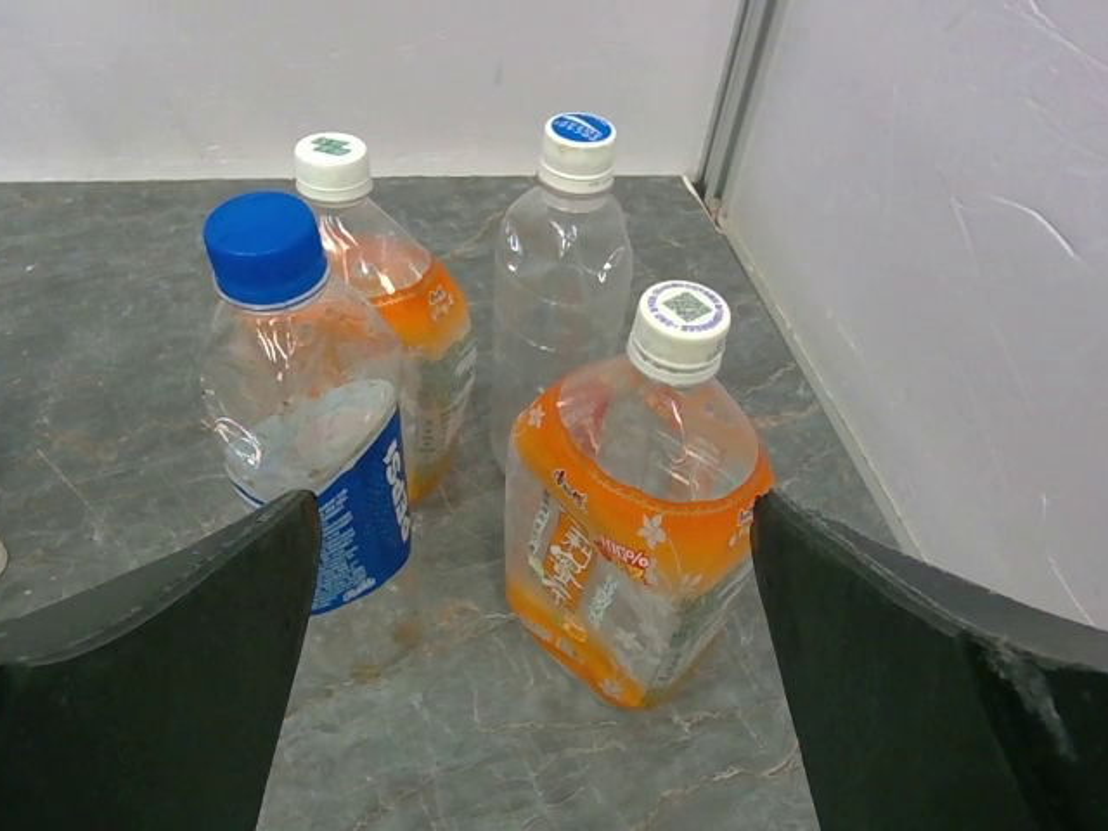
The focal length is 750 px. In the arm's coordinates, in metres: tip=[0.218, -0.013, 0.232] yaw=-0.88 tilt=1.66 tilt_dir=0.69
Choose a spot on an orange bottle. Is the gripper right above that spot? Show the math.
Orange bottle: at (627, 502)
Spot straight below the gripper: below the image
Gap right in the image ≈ 0.036 m
Gap up in the image ≈ 0.064 m
Image right, in the arm's axes = (cos(yaw), sin(yaw)) = (cos(-0.88), sin(-0.88)) = (0.637, -0.771)
Image up, in the arm's axes = (-sin(yaw), cos(yaw)) = (0.771, 0.637)
Move = gap right × image right + gap up × image up = 0.036 × (0.637, -0.771) + 0.064 × (0.771, 0.637) = (0.072, 0.013) m
Goal = tip + move = (0.218, -0.013) + (0.072, 0.013) = (0.290, 0.000) m
Distance to move = √(0.072² + 0.013²) = 0.073 m
Lined up (within 0.02 m)? 0.073 ≥ 0.02, so no
